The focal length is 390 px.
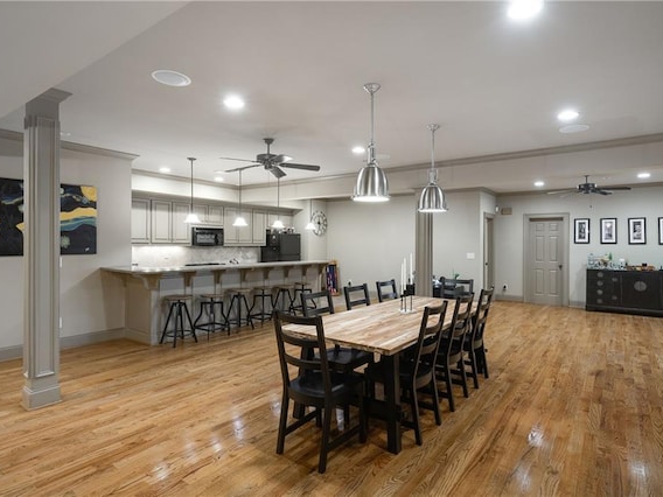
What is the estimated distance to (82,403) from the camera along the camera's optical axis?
343 centimetres

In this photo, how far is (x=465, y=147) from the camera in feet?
16.2

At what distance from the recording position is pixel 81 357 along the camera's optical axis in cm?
476

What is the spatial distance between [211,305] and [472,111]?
4.29 metres

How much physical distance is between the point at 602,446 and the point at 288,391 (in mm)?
2186

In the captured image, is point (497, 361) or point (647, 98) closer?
point (647, 98)

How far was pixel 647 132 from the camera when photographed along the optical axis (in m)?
4.15

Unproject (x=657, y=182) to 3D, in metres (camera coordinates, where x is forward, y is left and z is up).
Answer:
(7.21, -6.18, 1.25)

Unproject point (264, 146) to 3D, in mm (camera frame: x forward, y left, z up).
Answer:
(5043, 855, 1309)

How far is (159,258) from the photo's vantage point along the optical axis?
773 centimetres

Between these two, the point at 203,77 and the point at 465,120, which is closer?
the point at 203,77

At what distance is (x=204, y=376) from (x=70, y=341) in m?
2.36

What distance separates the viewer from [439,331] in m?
2.91

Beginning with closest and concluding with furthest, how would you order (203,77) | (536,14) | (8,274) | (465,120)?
1. (536,14)
2. (203,77)
3. (465,120)
4. (8,274)

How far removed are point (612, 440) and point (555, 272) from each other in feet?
21.3

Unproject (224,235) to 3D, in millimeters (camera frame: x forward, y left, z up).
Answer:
(8685, 2339, 297)

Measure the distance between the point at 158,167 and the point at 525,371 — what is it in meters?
6.25

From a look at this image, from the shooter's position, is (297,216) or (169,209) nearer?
(169,209)

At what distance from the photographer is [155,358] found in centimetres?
471

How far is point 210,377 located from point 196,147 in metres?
2.94

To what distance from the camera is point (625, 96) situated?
3183 millimetres

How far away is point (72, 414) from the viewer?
321cm

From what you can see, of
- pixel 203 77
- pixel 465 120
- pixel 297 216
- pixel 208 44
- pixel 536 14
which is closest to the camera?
pixel 536 14
